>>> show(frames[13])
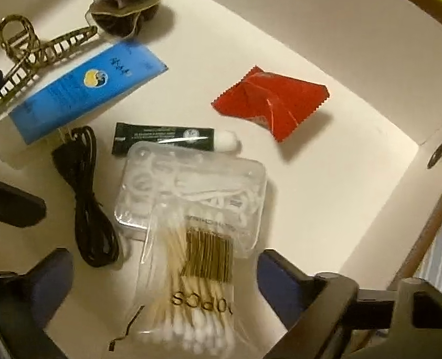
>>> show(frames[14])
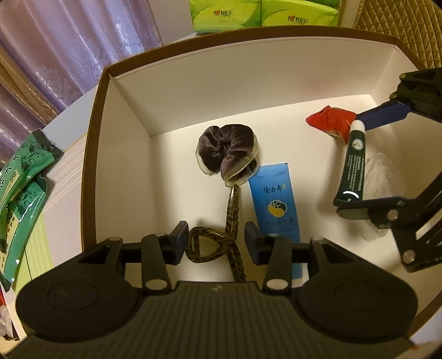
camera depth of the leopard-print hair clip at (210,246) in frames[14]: 0.183 m
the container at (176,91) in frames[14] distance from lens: 0.188 m
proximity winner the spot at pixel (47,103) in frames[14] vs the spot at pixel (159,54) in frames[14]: The spot at pixel (159,54) in frames[14]
